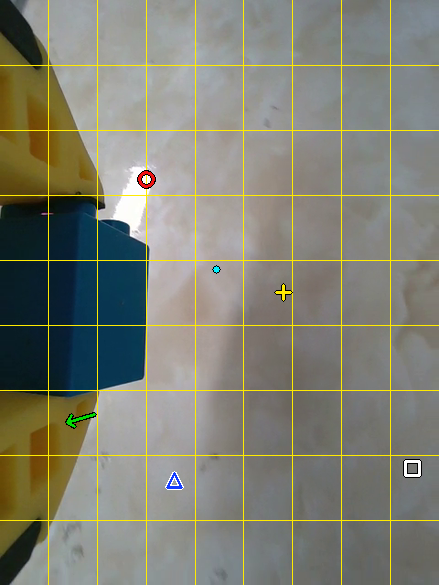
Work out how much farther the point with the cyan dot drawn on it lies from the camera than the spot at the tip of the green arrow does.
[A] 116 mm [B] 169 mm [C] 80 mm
[A] 116 mm
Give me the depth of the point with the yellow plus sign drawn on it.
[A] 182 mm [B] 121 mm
[A] 182 mm
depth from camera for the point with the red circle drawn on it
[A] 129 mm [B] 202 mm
[B] 202 mm
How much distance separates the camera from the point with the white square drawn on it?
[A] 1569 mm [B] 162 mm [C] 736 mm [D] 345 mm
[B] 162 mm
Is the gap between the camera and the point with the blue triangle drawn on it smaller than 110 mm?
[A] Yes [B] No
[B] No
